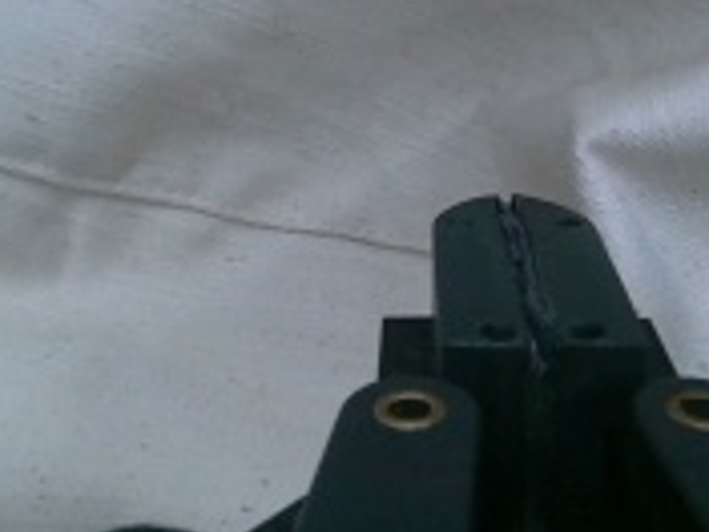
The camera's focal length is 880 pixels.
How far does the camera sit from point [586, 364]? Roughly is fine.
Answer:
The estimated depth of point [586, 364] from the camera is 8 cm.
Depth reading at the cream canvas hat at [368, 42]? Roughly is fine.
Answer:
Looking through the camera, the cream canvas hat at [368, 42] is about 17 cm away.
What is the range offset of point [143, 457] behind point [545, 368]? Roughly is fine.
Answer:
The front-to-back separation from point [545, 368] back to point [143, 457] is 7 cm.
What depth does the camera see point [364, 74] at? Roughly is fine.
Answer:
Along the camera's viewing axis, point [364, 74] is 17 cm out.
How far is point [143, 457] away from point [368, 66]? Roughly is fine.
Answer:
The Euclidean distance from point [143, 457] to point [368, 66] measures 8 cm.
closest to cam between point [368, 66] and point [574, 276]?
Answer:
Point [368, 66] and point [574, 276] differ in depth, and the closer of them is point [574, 276].
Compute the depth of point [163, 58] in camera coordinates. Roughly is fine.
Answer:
The camera is separated from point [163, 58] by 17 cm.
